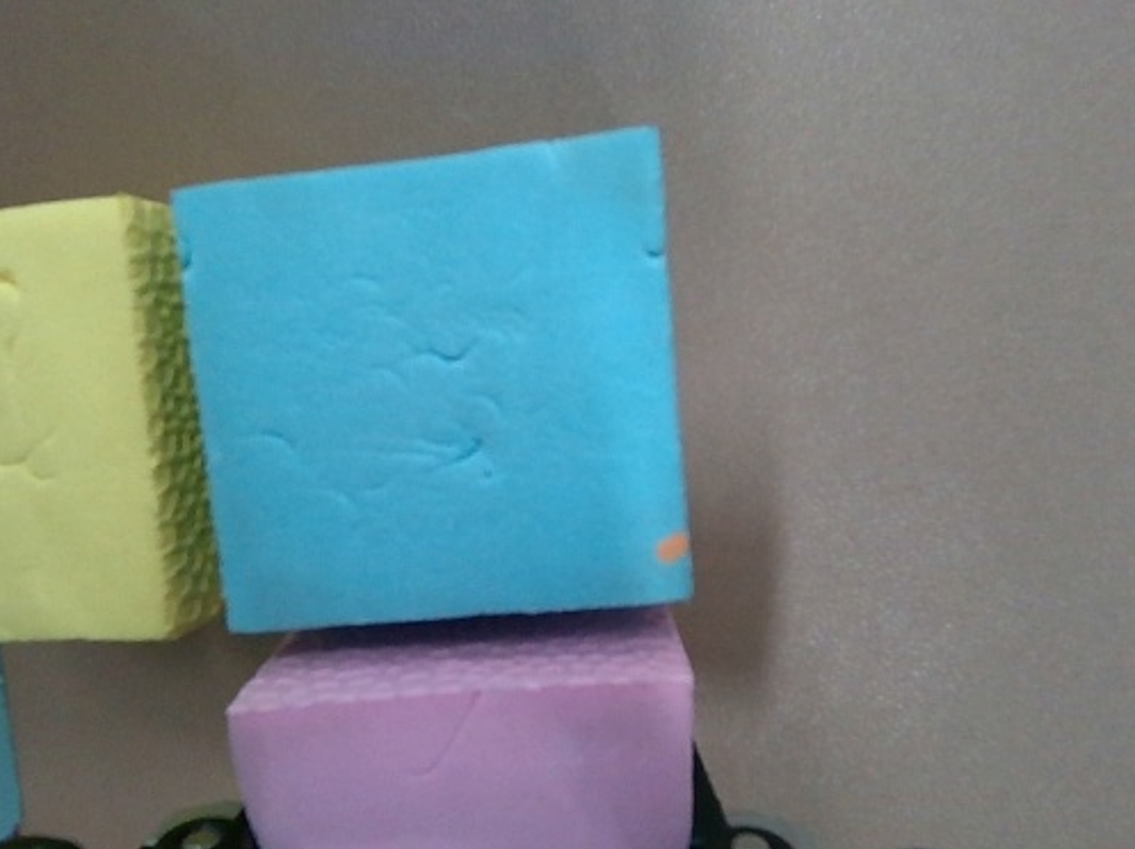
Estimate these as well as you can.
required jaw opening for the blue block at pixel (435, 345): 6 cm
